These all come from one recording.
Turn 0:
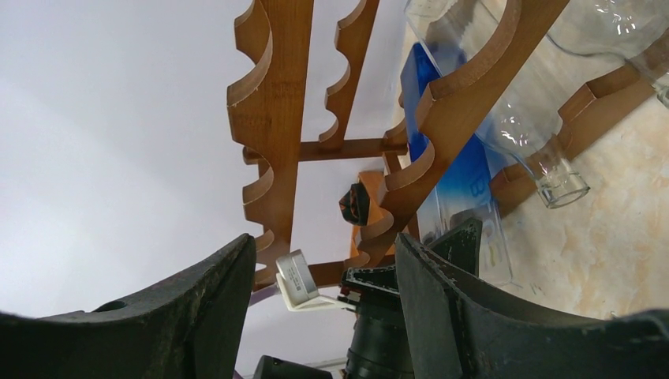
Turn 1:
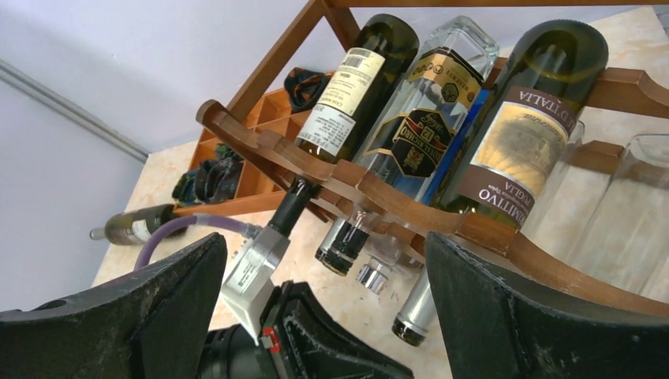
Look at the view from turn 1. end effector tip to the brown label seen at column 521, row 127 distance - 7.7 inches
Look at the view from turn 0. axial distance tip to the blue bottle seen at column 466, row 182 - 5.3 inches
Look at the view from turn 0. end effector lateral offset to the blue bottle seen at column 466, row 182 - 5.0 inches to the right
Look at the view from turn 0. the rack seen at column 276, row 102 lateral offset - 1.0 inches to the left
